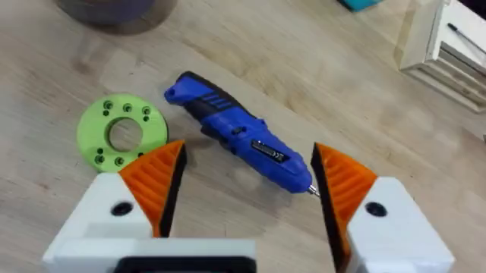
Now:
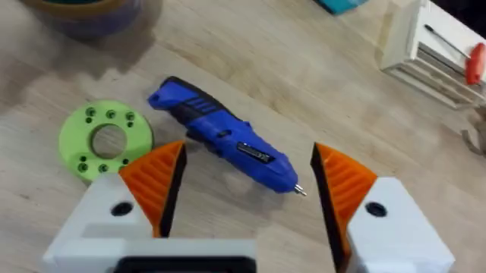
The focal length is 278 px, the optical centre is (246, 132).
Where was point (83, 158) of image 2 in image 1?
[100, 151]
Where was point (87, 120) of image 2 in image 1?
[104, 113]
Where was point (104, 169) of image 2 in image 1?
[119, 162]
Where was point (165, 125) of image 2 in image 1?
[180, 120]
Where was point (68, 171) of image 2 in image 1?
[85, 162]
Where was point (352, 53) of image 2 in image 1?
[371, 52]
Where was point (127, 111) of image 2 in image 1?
[143, 105]
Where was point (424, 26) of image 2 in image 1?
[448, 25]
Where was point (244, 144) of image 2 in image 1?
[259, 142]
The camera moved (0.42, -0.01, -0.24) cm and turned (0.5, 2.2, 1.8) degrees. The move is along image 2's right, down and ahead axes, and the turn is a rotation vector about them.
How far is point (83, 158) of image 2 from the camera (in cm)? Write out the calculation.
Match in image 1: (100, 151)
Lens distortion: small
With the camera's turn undone = (100, 151) rotated by (-0.5, -2.2, -1.8) degrees = (87, 159)
Shift in x = 87 - 83 = 4 px, too small to triangulate
Estimated depth ≈ 29.5 cm
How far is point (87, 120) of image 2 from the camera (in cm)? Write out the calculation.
Match in image 1: (104, 113)
Lens distortion: small
With the camera's turn undone = (104, 113) rotated by (-0.5, -2.2, -1.8) degrees = (90, 120)
Shift in x = 90 - 87 = 3 px, too small to triangulate
Estimated depth ≈ 29.8 cm
